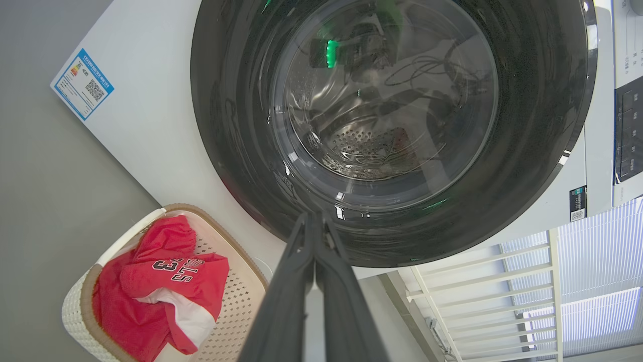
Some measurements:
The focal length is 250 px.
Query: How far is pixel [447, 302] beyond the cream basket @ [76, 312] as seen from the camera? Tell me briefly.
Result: Something like 116.5 centimeters.
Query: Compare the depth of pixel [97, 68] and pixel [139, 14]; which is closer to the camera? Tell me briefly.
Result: It looks like pixel [139, 14] is nearer.
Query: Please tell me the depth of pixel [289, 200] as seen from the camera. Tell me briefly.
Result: Roughly 37.2 centimeters.
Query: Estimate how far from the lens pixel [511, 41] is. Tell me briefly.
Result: The depth is 24.5 centimeters.
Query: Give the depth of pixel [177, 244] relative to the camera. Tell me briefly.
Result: 37.5 centimeters, roughly.
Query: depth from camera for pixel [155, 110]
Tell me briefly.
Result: Roughly 35.9 centimeters from the viewpoint.
